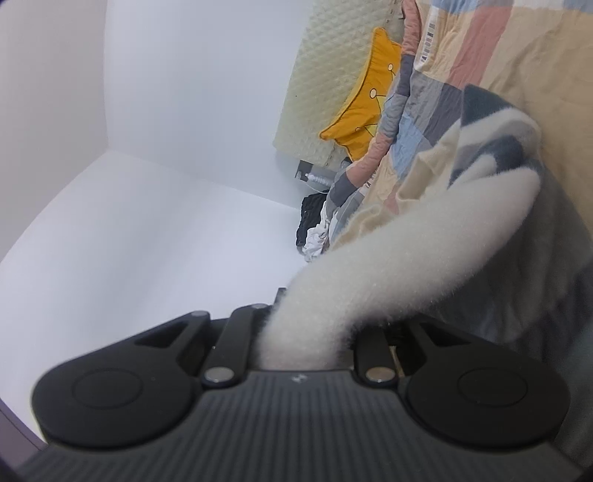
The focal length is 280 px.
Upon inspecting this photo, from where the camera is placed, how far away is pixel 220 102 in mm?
1649

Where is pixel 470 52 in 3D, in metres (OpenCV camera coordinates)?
(0.416, -0.438, 0.476)

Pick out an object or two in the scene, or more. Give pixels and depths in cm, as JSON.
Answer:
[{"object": "white wall", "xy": [167, 111], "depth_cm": 173.9}]

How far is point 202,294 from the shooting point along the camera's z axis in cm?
147.0

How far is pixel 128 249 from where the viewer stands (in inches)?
59.21

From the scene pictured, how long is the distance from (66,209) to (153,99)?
1.076 m

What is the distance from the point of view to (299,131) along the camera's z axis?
5.166ft

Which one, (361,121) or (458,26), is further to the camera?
(361,121)

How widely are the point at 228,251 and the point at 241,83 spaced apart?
1090mm

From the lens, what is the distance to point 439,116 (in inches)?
24.08

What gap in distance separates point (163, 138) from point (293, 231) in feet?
4.193

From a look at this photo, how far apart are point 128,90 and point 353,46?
170.5 centimetres

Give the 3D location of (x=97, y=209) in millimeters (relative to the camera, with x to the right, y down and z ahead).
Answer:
(-1517, -153, 1614)

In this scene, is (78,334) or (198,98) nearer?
(78,334)

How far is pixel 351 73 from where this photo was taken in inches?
49.01

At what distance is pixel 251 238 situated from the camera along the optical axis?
6.034ft

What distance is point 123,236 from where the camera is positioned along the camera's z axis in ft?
5.092

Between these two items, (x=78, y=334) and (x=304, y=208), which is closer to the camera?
(x=78, y=334)
